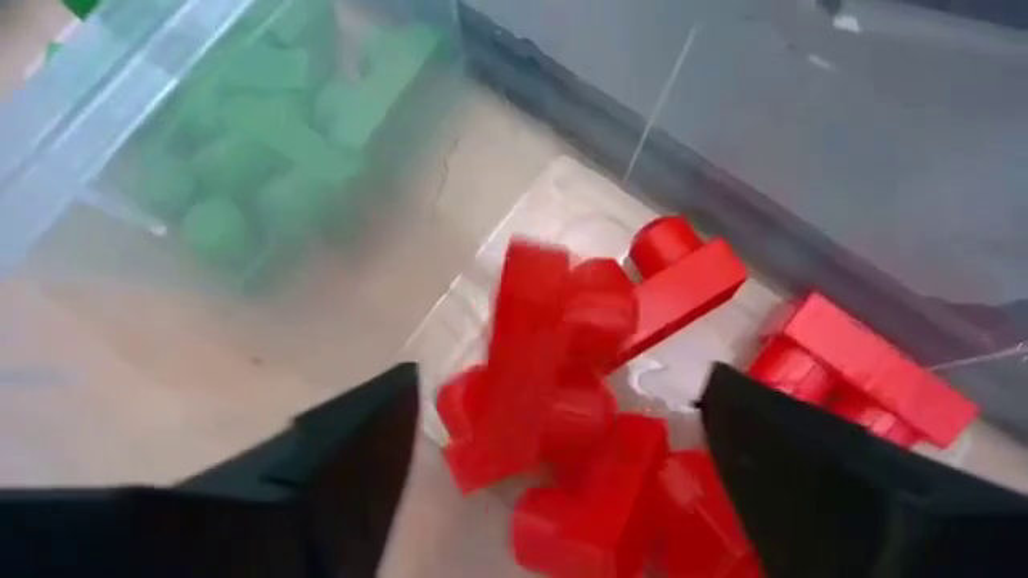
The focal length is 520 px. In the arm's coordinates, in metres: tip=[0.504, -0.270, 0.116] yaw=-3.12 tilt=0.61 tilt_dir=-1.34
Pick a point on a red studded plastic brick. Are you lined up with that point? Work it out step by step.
Red studded plastic brick: pixel (538, 362)
Going straight down, the gripper lands at: (569, 383)
Error right in the image ~ -0.007 m
Error up in the image ~ 0.005 m
Image right, in the arm's axes = (cos(yaw), sin(yaw)) = (cos(-3.12), sin(-3.12)) = (-1.000, -0.022)
Image up, in the arm's axes = (-sin(yaw), cos(yaw)) = (0.022, -1.000)
Move = error right * image right + error up * image up = -0.007 * (-1.000, -0.022) + 0.005 * (0.022, -1.000) = (0.007, -0.005) m
Goal = tip + move = (0.504, -0.270) + (0.007, -0.005) = (0.511, -0.275) m
Distance to move = sqrt(0.007**2 + (-0.005)**2) = 0.009 m
Lined up (within 0.02 m)? 0.009 < 0.02, so yes
